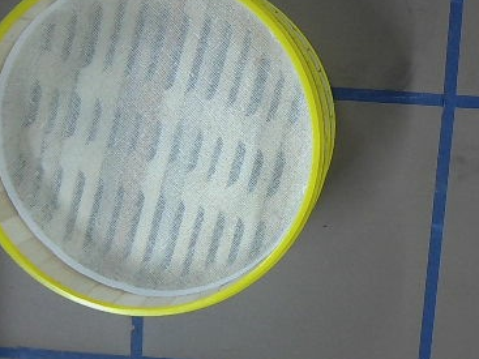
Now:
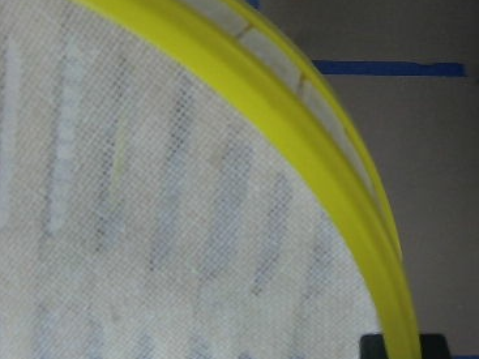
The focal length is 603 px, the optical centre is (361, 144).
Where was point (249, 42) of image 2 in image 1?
moved
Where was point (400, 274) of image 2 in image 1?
moved
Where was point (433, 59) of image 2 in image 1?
out of view
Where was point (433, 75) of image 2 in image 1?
out of view
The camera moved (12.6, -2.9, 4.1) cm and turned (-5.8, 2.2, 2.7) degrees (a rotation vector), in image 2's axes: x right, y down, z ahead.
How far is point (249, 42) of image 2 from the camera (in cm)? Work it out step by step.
Same point in image 1: it moved, so can't triangulate
Depth ≈ 11.5 cm
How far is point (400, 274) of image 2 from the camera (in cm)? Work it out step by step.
Same point in image 1: it moved, so can't triangulate
Depth ≈ 12.6 cm
